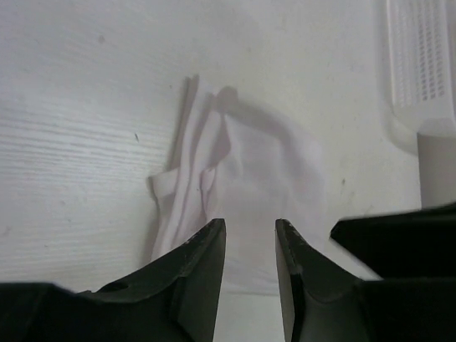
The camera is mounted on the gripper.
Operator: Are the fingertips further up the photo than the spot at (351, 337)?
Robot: Yes.
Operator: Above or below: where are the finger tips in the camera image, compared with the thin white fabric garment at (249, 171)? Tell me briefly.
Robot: In the camera image, the finger tips are below the thin white fabric garment at (249, 171).
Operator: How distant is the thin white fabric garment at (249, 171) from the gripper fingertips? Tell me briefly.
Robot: Right now, the thin white fabric garment at (249, 171) is 15.9 centimetres from the gripper tips.
